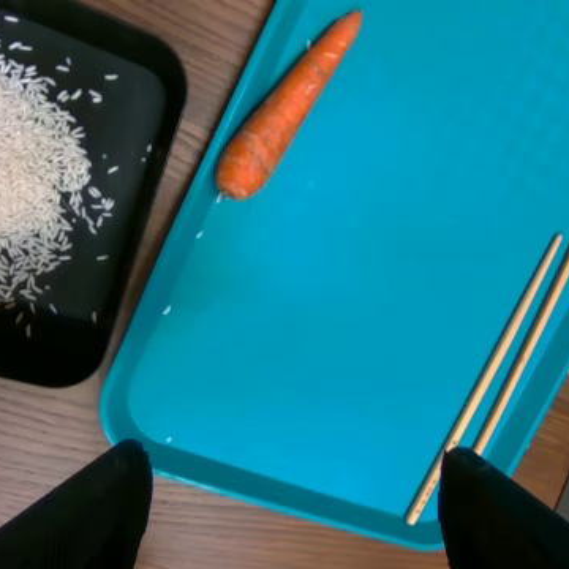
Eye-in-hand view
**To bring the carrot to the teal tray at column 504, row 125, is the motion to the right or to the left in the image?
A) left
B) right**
B) right

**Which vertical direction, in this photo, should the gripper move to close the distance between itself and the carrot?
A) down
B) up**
B) up

